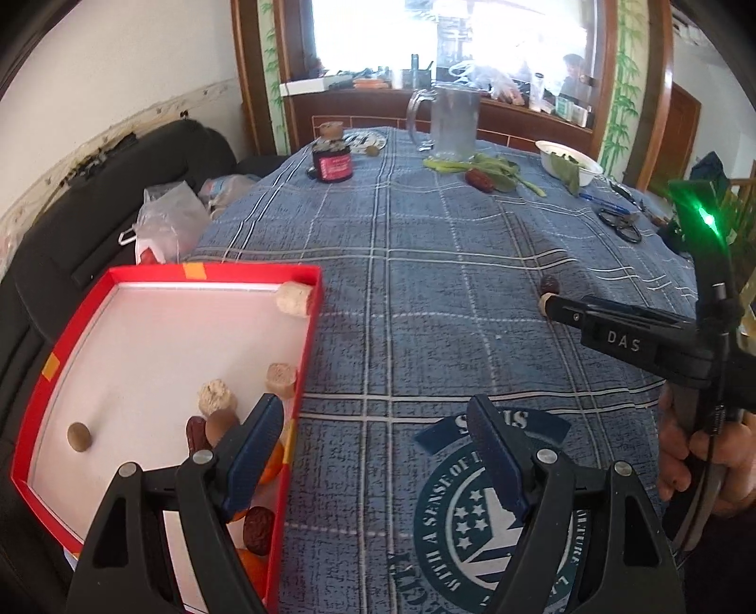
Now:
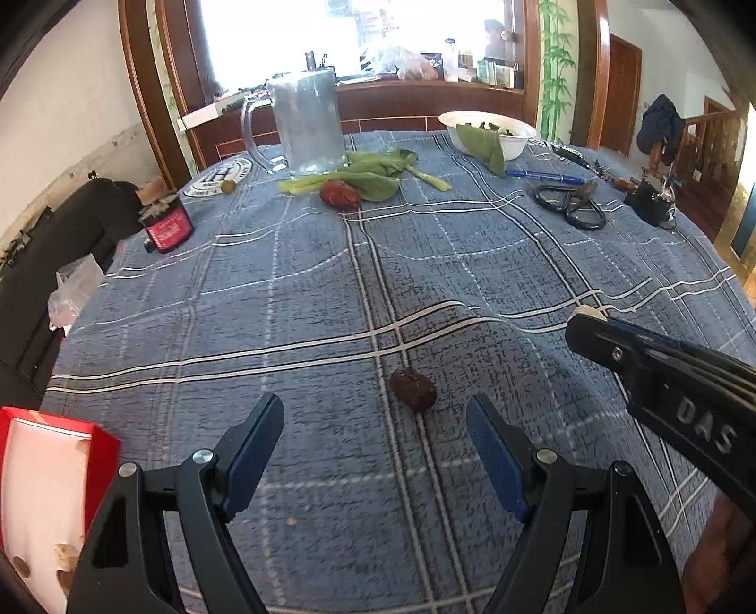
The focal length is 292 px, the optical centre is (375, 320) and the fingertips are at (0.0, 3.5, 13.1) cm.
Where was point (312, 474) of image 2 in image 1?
[504, 315]
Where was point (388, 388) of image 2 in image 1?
[537, 284]
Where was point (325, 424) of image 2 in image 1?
[507, 293]
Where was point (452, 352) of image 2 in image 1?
[565, 272]
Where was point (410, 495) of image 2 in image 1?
[555, 332]
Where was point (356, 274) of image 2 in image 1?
[508, 228]
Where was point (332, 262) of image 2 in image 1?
[490, 219]
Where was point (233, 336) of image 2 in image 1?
[430, 241]
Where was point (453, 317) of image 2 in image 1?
[565, 256]
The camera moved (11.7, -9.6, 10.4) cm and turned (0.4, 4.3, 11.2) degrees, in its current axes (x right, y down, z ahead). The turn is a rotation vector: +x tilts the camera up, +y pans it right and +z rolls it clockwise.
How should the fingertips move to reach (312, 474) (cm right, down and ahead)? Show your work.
Match in image 1: (504, 315)
Lens distortion: too large to triangulate
Estimated depth: about 12.5 cm
Right of the camera: about -3.1 cm
Down from the camera: about 7.5 cm
Offset = (right, down, depth) - fingertips = (-3.1, 7.5, 12.5) - (0.0, 3.5, 13.1) = (-3.1, 4.0, -0.6) cm
Would closing now pinch that exact spot? no
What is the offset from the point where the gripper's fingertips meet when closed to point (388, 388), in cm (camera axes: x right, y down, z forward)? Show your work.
Match in image 1: (537, 284)
Lens distortion: too large to triangulate
Estimated depth: about 15.3 cm
Right of the camera = (x - centre x) * depth / focal length = (388 - 375) * 15.3 / 292 = 0.7 cm
Down from the camera = (y - centre y) * depth / focal length = (388 - 320) * 15.3 / 292 = 3.6 cm
Offset = (right, down, depth) - fingertips = (0.7, 3.6, 15.3) - (0.0, 3.5, 13.1) = (0.7, 0.1, 2.2) cm
Would closing now pinch that exact spot? no
